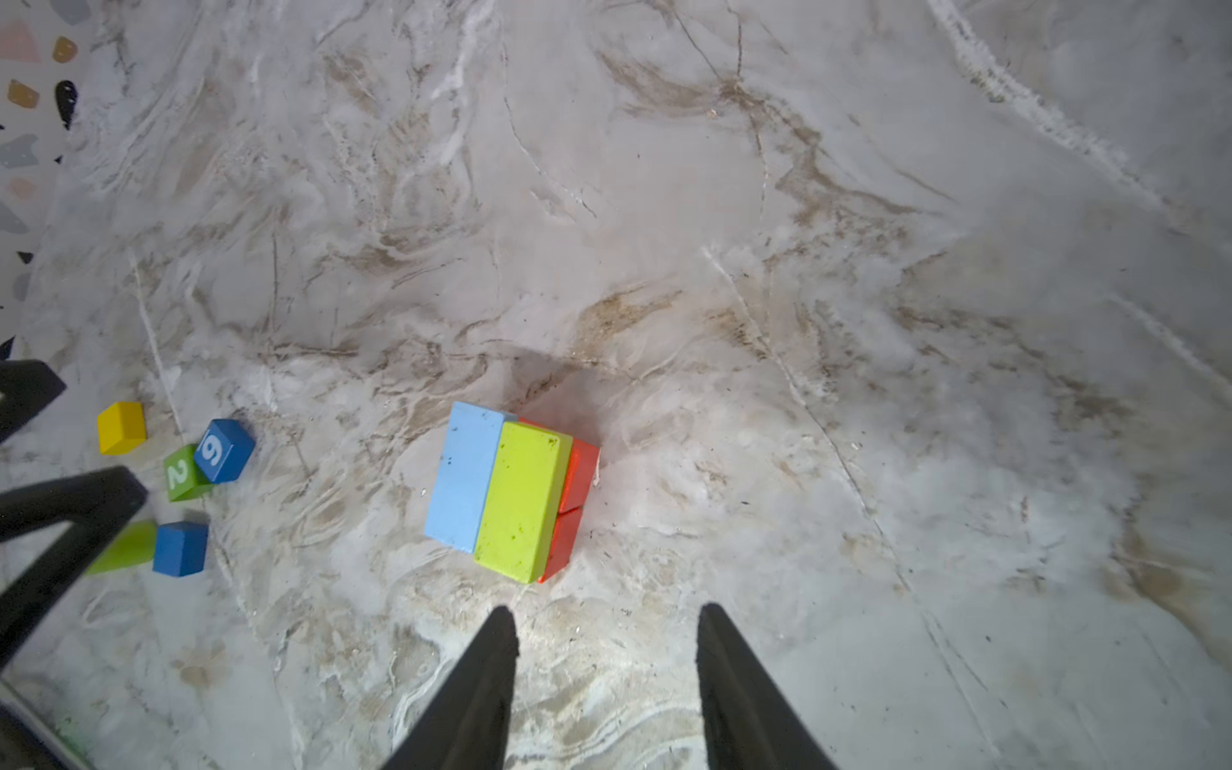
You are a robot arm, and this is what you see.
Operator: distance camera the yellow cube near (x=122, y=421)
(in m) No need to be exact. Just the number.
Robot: 0.33
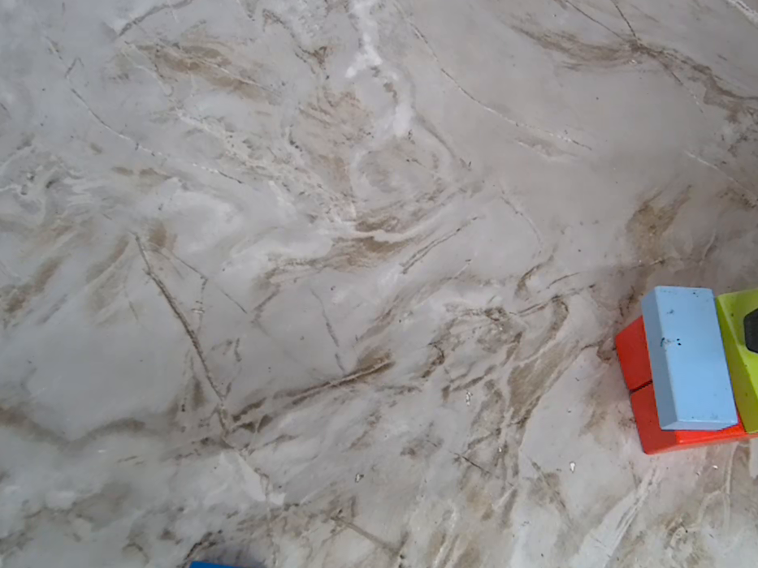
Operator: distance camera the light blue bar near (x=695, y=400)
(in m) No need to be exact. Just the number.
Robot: 0.24
